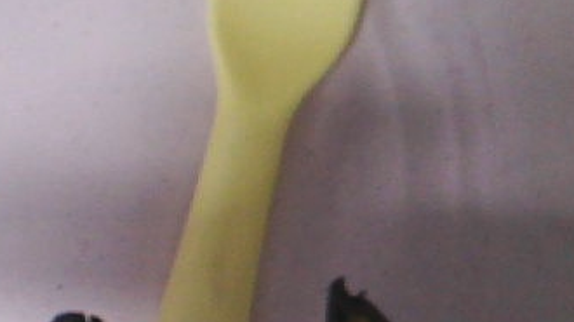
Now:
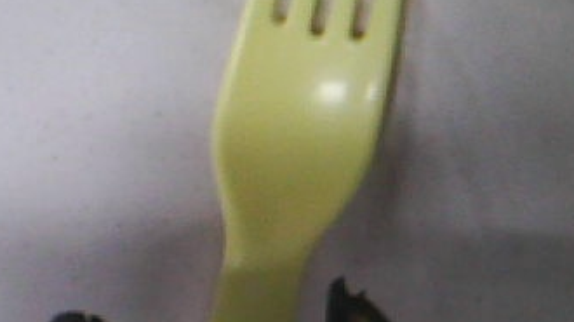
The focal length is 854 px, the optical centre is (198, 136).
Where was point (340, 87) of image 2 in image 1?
out of view
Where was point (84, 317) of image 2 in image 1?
on the gripper
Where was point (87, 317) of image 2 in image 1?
on the gripper
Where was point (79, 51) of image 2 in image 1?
out of view
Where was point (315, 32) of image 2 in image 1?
out of view
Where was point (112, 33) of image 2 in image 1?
out of view
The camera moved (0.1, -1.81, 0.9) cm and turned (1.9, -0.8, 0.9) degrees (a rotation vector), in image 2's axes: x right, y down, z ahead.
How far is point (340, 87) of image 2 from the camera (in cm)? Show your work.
In image 1: out of view, so can't triangulate
Depth: about 13.1 cm
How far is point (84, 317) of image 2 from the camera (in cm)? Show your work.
In image 1: it moves with the camera, so can't triangulate
Depth: about 11.0 cm
